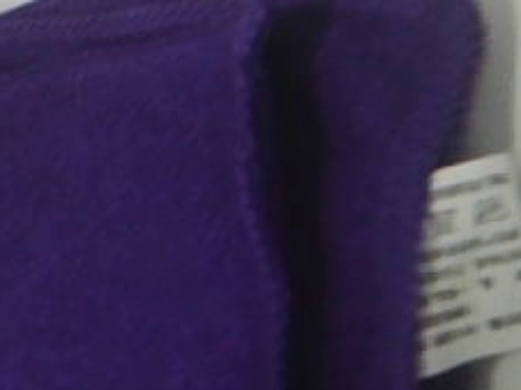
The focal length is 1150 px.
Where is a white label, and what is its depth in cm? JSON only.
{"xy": [480, 271], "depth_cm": 16.7}
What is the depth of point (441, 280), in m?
0.17
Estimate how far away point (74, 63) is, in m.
0.22
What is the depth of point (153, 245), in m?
0.20
